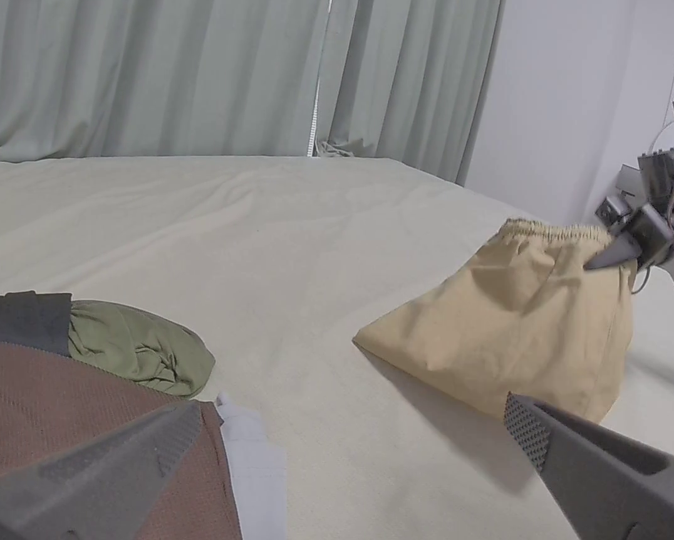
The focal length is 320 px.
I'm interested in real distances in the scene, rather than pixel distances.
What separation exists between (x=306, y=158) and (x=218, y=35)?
60.4 cm

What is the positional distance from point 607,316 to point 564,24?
2.372 metres

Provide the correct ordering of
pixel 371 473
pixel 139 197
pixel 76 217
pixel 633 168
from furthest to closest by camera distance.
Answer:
pixel 633 168 > pixel 139 197 > pixel 76 217 > pixel 371 473

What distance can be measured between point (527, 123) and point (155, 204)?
223.0 centimetres

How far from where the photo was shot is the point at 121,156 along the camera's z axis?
91.7 centimetres

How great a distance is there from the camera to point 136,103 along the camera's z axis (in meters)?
0.892

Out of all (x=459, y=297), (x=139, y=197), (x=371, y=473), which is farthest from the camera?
(x=139, y=197)

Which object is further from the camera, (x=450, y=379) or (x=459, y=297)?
(x=459, y=297)

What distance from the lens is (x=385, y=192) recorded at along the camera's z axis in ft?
3.299

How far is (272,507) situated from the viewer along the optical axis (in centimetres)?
18.6

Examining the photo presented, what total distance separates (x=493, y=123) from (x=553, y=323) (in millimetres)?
2206

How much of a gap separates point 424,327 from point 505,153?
2.155 metres

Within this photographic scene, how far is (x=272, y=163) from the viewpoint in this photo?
3.729ft

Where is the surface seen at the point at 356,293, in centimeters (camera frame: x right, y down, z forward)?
(2.6, 3.3, 45.0)

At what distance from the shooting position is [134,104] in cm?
88.8

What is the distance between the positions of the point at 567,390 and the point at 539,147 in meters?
2.215

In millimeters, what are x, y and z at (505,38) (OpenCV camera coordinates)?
(1143, -1550, 1710)

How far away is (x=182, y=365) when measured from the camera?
25.4 centimetres

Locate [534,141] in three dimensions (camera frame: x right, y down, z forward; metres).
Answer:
(1.327, -0.845, 1.859)

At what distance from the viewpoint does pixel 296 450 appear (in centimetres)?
23.8

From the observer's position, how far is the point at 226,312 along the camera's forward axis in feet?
1.203

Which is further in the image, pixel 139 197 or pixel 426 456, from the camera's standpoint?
pixel 139 197
